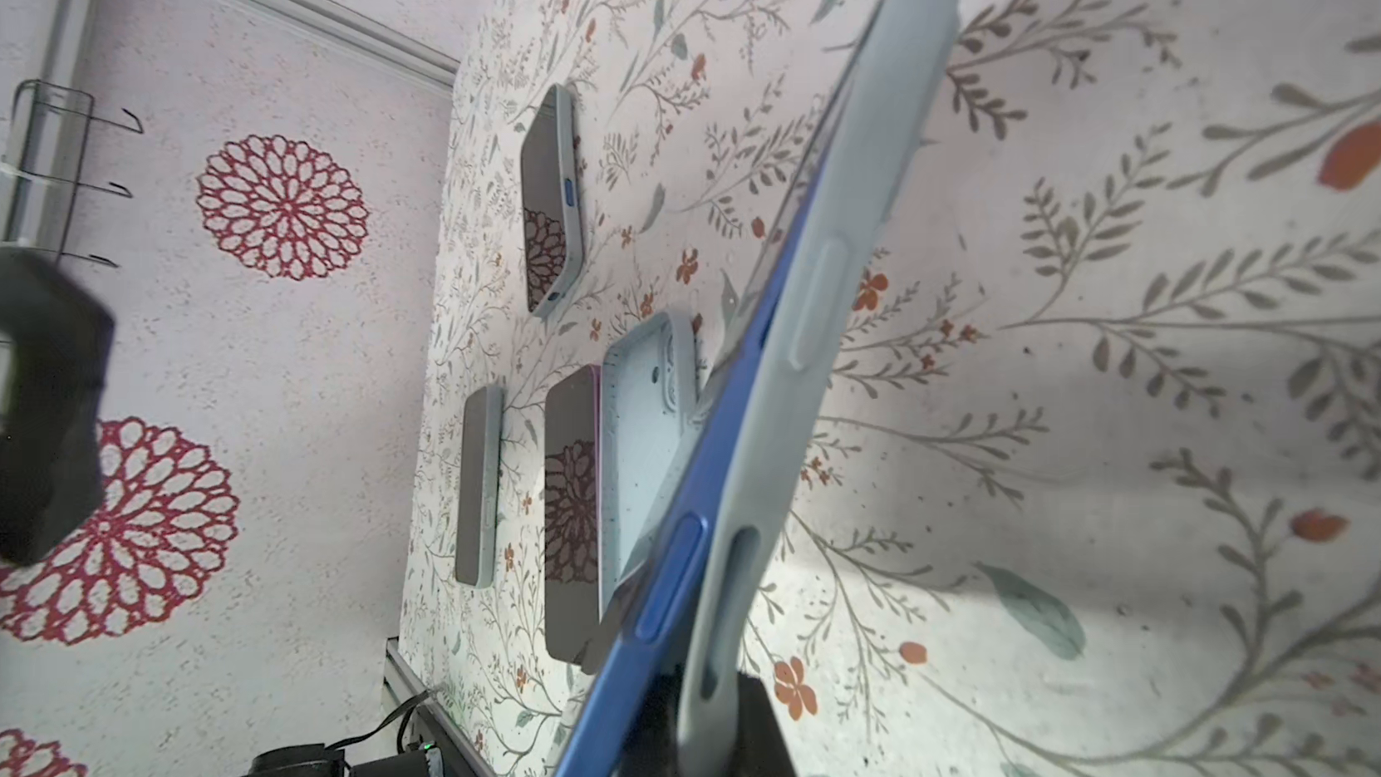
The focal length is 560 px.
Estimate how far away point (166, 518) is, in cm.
59.5
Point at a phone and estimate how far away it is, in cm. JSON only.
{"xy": [550, 199], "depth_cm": 38.0}
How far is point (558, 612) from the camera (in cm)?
31.0
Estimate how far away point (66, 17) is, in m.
0.57
